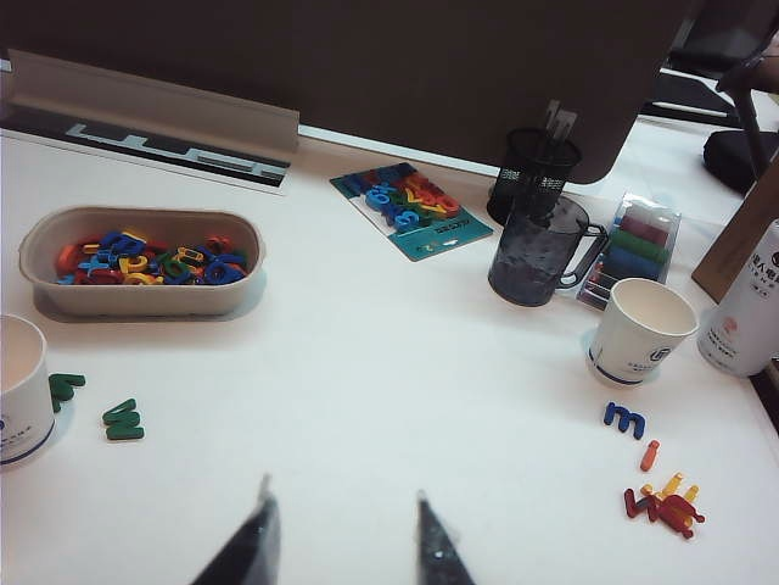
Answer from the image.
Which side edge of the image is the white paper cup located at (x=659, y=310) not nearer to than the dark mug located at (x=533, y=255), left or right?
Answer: Left.
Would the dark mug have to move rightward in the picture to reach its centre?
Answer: No.
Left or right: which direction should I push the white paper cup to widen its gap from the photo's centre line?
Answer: Right.
